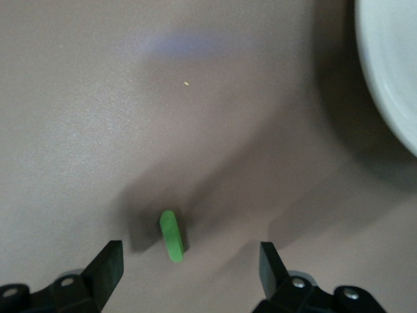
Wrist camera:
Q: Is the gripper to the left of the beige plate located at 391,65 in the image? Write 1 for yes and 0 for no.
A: 1
